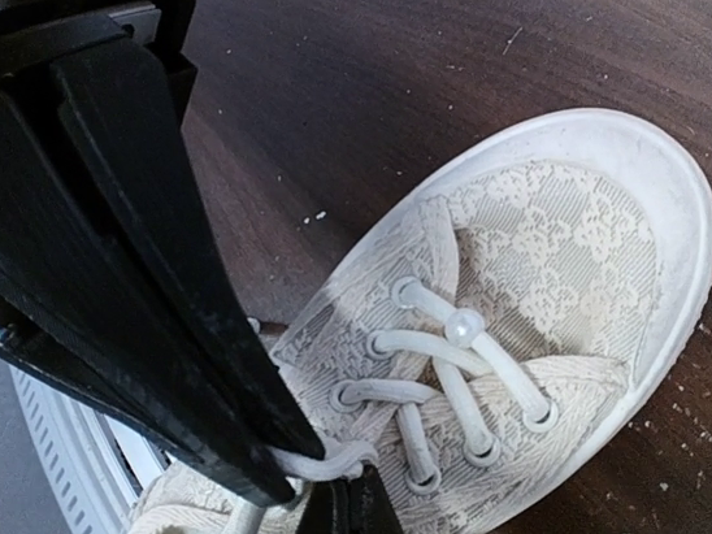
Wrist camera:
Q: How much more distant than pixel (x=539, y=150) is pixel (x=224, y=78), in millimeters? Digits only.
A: 133
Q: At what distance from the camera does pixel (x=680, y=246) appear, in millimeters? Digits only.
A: 86
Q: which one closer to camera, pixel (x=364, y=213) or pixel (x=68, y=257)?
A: pixel (x=68, y=257)
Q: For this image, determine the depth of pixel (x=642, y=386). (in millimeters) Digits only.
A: 88
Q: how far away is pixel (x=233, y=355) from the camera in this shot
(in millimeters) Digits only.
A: 62
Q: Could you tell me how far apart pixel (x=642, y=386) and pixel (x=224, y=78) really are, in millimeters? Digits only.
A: 255
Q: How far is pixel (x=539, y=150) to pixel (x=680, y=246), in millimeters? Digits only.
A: 45
